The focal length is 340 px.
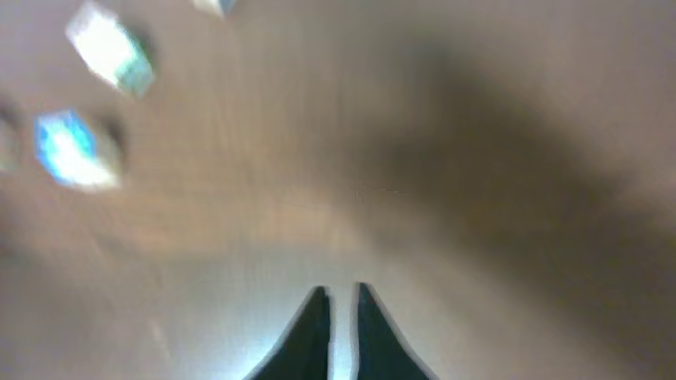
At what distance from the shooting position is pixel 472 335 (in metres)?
0.214

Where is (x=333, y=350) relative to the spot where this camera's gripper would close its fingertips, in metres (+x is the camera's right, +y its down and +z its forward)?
(-0.001, 0.069, 0.124)

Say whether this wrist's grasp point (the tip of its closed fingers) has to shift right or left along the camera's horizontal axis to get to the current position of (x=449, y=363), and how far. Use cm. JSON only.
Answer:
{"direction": "right", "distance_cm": 7.2}

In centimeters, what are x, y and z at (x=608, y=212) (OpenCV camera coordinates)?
(18.1, 1.6, 22.4)

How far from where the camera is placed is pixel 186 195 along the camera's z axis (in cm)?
24.9

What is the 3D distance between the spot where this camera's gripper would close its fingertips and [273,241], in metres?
0.148

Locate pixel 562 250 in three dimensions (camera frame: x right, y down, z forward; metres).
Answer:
(0.148, 0.040, 0.221)

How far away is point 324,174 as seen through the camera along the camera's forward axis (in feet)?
0.804

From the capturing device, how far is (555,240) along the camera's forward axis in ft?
0.730

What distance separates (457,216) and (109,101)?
281 millimetres

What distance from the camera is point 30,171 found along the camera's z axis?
263 mm

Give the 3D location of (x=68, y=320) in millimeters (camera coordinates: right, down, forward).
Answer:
(-185, 91, 235)

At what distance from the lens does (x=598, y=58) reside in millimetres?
249

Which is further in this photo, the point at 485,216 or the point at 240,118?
the point at 240,118

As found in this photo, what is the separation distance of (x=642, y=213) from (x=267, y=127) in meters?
0.262

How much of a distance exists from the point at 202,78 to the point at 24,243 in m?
0.178

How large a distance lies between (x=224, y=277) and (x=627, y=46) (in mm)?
334

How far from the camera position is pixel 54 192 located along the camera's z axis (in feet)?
0.843

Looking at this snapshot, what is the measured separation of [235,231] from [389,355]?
197 mm

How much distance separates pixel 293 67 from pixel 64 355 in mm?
260

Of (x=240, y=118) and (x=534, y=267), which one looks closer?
(x=534, y=267)

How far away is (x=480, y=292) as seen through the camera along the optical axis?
219 mm

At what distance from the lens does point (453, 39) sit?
0.858ft

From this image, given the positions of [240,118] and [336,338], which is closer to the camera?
[336,338]

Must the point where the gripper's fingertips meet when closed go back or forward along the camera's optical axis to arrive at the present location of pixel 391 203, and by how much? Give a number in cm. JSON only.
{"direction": "forward", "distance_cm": 14.2}
